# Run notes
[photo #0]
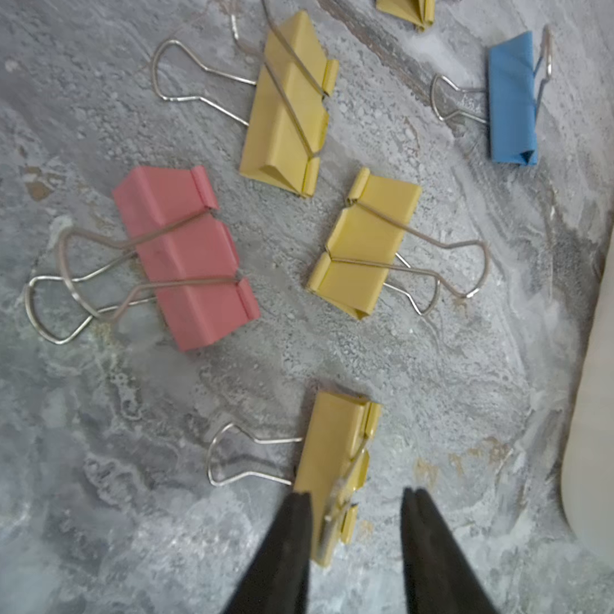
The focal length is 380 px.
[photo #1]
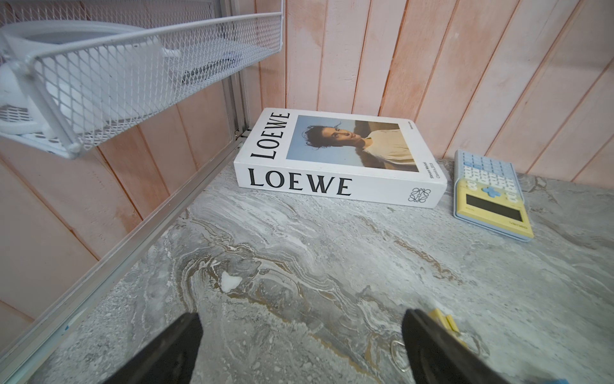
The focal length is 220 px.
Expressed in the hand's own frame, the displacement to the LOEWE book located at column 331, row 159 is 1.6 inches to the right, 0.0 inches up and 8.3 inches forward.
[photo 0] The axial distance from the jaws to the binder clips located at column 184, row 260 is 1.6 inches.
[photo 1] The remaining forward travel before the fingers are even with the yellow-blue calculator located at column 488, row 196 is 7.5 inches.
